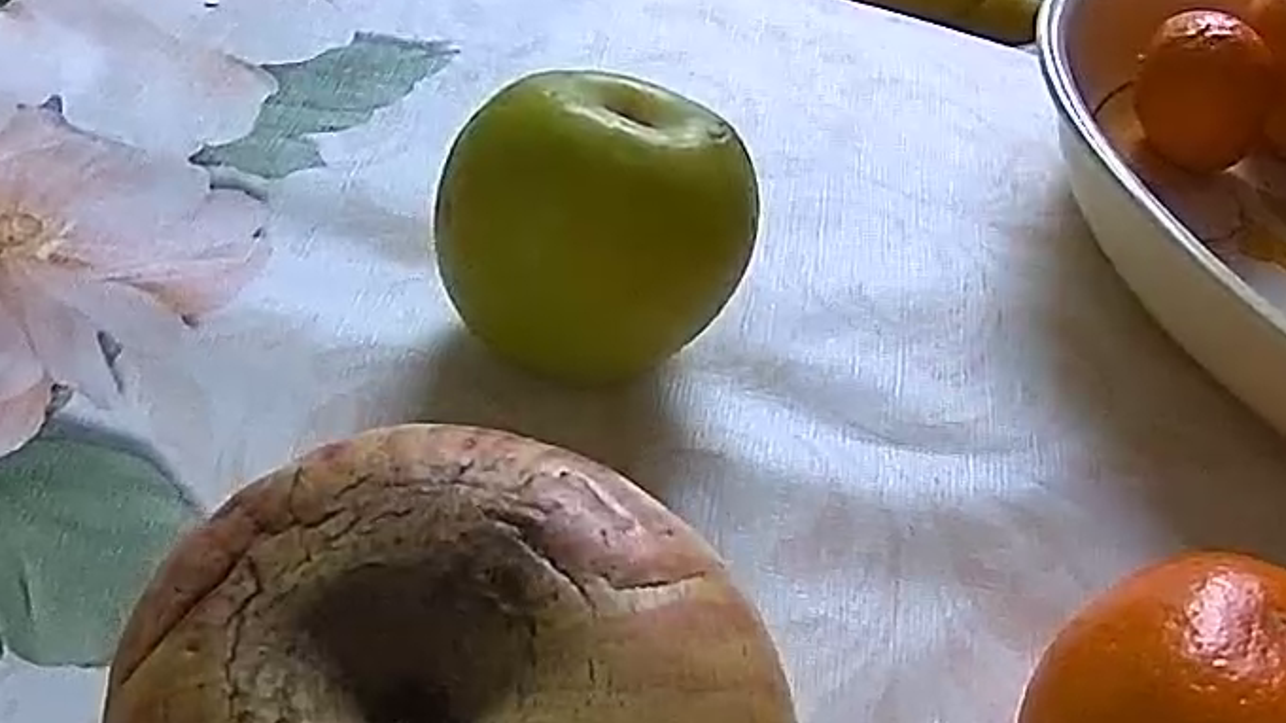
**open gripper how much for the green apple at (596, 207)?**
5.0 centimeters

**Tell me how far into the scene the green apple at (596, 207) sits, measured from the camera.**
20.8 centimeters

